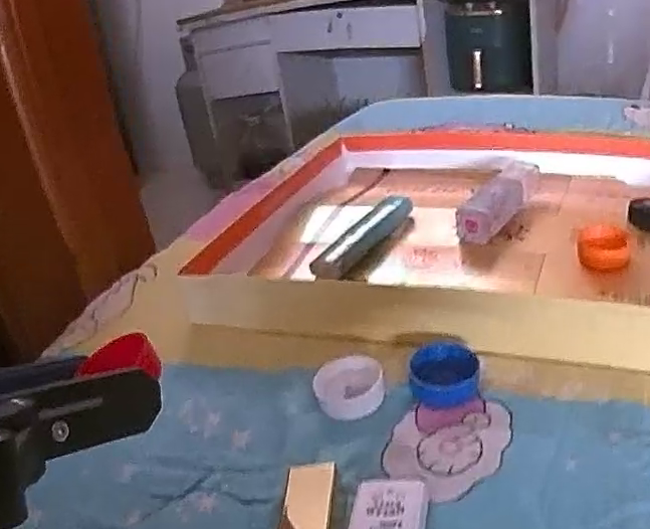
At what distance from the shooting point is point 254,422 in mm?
266

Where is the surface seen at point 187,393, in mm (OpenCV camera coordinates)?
(-69, 61, 297)

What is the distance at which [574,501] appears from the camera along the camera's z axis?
19.0cm

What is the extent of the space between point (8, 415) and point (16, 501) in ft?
0.076

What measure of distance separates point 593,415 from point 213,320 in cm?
20.9

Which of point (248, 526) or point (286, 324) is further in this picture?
point (286, 324)

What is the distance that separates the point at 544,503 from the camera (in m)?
0.193

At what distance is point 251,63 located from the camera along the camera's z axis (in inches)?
80.19

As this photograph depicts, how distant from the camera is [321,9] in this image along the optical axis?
5.951 feet

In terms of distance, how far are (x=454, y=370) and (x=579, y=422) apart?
0.060 m

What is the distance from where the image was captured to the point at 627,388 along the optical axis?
233 mm

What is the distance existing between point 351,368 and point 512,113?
1.478 feet

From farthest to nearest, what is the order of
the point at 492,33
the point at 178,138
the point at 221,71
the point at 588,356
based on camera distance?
1. the point at 178,138
2. the point at 221,71
3. the point at 492,33
4. the point at 588,356

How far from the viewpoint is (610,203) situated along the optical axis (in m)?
0.379

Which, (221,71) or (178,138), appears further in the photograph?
(178,138)

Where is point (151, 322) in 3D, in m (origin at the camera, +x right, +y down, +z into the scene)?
(-0.106, 0.031, 0.366)

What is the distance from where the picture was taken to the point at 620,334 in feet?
0.779

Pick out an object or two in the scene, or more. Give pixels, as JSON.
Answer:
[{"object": "gas cylinder", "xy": [192, 105]}]
